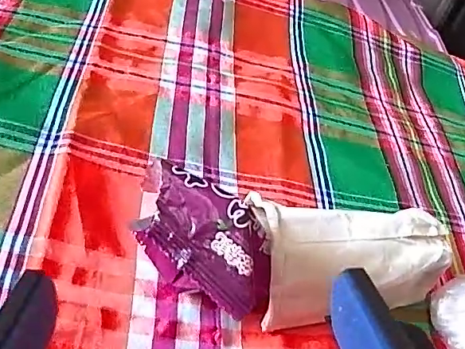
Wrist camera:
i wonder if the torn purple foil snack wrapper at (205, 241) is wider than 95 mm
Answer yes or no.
No
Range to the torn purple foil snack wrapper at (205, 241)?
0.151 m
